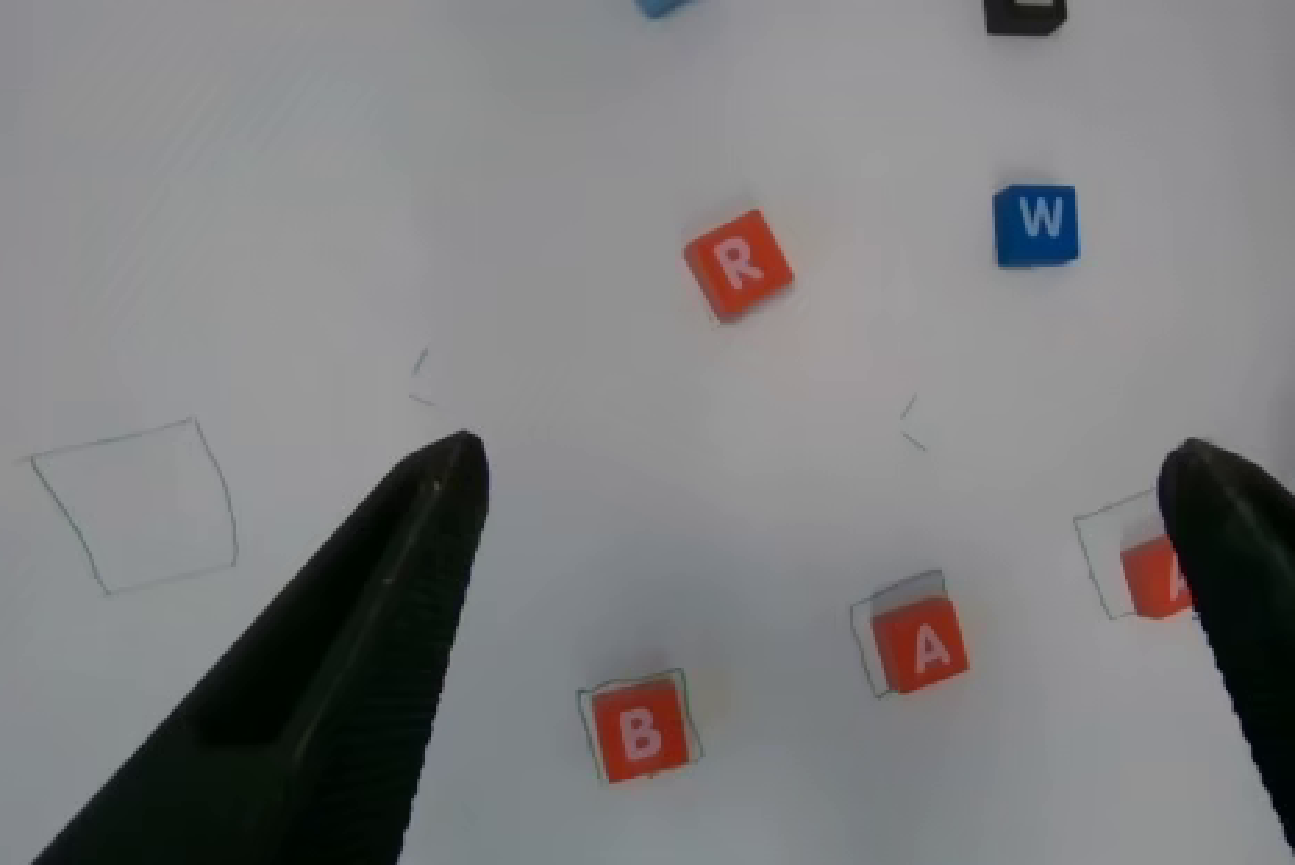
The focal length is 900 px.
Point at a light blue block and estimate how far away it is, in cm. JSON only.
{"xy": [1032, 207], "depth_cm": 35.7}
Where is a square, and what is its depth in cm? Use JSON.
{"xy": [137, 485], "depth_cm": 28.9}
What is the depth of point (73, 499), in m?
0.285
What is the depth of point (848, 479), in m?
0.353
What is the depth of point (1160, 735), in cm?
39.3
